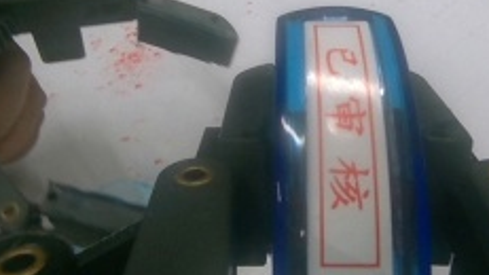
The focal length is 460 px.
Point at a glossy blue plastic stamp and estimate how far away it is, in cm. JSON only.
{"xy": [352, 269], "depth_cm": 7.3}
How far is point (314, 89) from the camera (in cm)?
8.4
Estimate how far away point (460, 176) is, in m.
0.07
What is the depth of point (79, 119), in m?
0.28
